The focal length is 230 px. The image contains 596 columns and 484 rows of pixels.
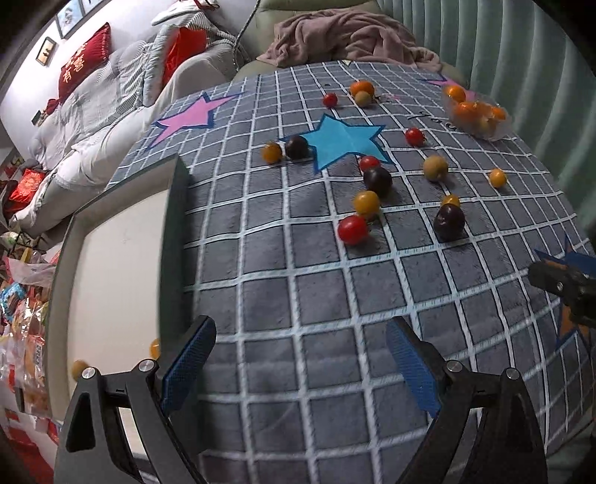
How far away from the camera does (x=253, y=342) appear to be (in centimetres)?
14.3

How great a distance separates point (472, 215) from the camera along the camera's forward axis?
169 mm

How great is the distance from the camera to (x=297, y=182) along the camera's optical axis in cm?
21.1

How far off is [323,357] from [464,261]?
0.431ft

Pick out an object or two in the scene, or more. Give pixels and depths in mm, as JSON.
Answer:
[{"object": "tray", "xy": [173, 238], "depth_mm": 179}]

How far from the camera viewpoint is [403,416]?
0.348 ft

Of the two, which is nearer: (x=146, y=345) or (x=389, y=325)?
(x=389, y=325)

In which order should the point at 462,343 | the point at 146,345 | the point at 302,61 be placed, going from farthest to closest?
the point at 302,61
the point at 146,345
the point at 462,343

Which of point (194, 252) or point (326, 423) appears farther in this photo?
point (194, 252)

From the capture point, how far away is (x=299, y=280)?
0.162m

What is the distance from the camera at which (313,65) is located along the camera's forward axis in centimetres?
42.2

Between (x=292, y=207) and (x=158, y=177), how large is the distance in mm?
181

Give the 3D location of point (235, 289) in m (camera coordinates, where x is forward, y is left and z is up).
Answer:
(0.164, 0.048, -0.026)

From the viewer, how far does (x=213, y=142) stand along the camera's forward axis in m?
0.281

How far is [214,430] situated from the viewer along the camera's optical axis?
113 mm

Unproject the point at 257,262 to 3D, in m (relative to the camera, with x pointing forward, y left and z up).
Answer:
(0.173, 0.033, -0.006)

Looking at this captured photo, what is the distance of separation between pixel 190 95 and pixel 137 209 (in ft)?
1.396

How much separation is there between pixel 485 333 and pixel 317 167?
21.1 centimetres
